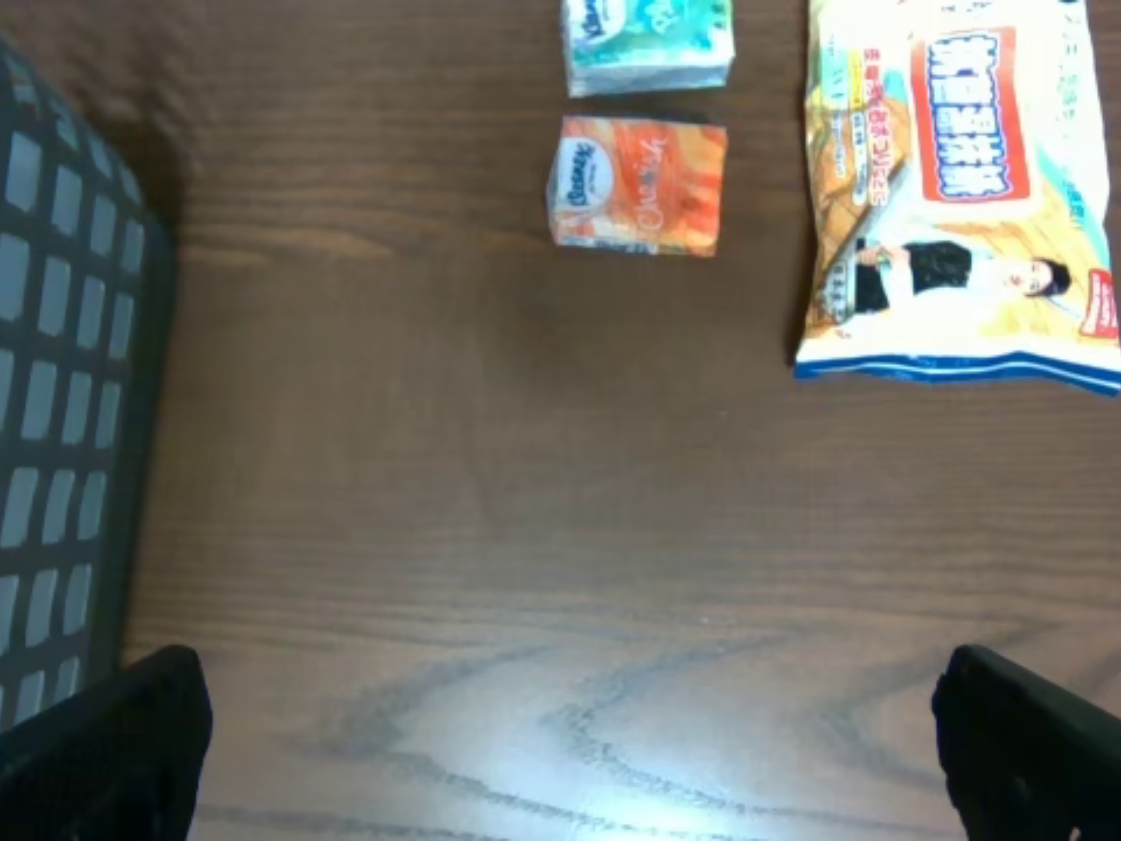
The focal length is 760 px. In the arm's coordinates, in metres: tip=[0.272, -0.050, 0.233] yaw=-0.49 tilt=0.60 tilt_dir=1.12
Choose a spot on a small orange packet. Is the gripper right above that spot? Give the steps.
Small orange packet: pixel (638, 167)
Where the gripper would land: (576, 576)
Error right in the picture ≈ 0.027 m
Error up in the picture ≈ 0.177 m
Picture right, in the arm's axes = (cos(yaw), sin(yaw)) = (cos(-0.49), sin(-0.49)) = (0.882, -0.471)
Picture up, in the arm's axes = (-sin(yaw), cos(yaw)) = (0.471, 0.882)
Move = error right × picture right + error up × picture up = 0.027 × (0.882, -0.471) + 0.177 × (0.471, 0.882) = (0.107, 0.143) m
Target = tip + move = (0.272, -0.050) + (0.107, 0.143) = (0.379, 0.093) m
Distance to move = √(0.107² + 0.143²) = 0.179 m
Lined up (within 0.02 m)? 0.179 ≥ 0.02, so no
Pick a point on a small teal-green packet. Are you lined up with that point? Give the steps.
Small teal-green packet: pixel (643, 45)
Where the gripper would land: (576, 576)
Error right in the picture ≈ 0.029 m
Error up in the picture ≈ 0.232 m
Picture right, in the arm's axes = (cos(yaw), sin(yaw)) = (cos(-0.49), sin(-0.49)) = (0.882, -0.471)
Picture up, in the arm's axes = (-sin(yaw), cos(yaw)) = (0.471, 0.882)
Move = error right × picture right + error up × picture up = 0.029 × (0.882, -0.471) + 0.232 × (0.471, 0.882) = (0.135, 0.191) m
Target = tip + move = (0.272, -0.050) + (0.135, 0.191) = (0.407, 0.141) m
Distance to move = √(0.135² + 0.191²) = 0.234 m
Lined up (within 0.02 m)? 0.234 ≥ 0.02, so no
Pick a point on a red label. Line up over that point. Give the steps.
Red label: pixel (975, 174)
Where the gripper would land: (576, 576)
Error right in the picture ≈ 0.164 m
Error up in the picture ≈ 0.167 m
Picture right, in the arm's axes = (cos(yaw), sin(yaw)) = (cos(-0.49), sin(-0.49)) = (0.882, -0.471)
Picture up, in the arm's axes = (-sin(yaw), cos(yaw)) = (0.471, 0.882)
Move = error right × picture right + error up × picture up = 0.164 × (0.882, -0.471) + 0.167 × (0.471, 0.882) = (0.223, 0.070) m
Target = tip + move = (0.272, -0.050) + (0.223, 0.070) = (0.495, 0.020) m
Distance to move = √(0.223² + 0.070²) = 0.234 m
Lined up before moving (within 0.02 m)? 0.234 ≥ 0.02, so no
